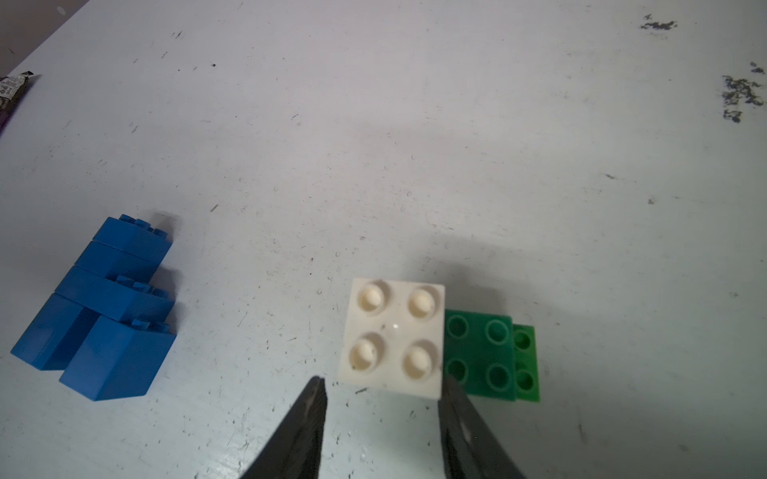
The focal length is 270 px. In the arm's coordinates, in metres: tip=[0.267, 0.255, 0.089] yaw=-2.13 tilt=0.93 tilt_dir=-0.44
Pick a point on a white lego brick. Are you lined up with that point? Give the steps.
White lego brick: pixel (395, 315)
Spot straight below the gripper: (383, 390)
Gap right in the image ≈ 0.007 m
Gap up in the image ≈ 0.021 m
Image right, in the arm's axes = (cos(yaw), sin(yaw)) = (cos(-2.13), sin(-2.13)) = (-0.531, -0.848)
Image up, in the arm's axes = (-sin(yaw), cos(yaw)) = (0.848, -0.531)
Move = gap right * image right + gap up * image up = 0.007 * (-0.531, -0.848) + 0.021 * (0.848, -0.531) = (0.014, -0.017) m
Target = tip + move = (0.267, 0.255) + (0.014, -0.017) = (0.281, 0.238) m
Distance to move = sqrt(0.014^2 + (-0.017)^2) = 0.022 m
Lined up (within 0.02 m)? 0.022 >= 0.02, so no
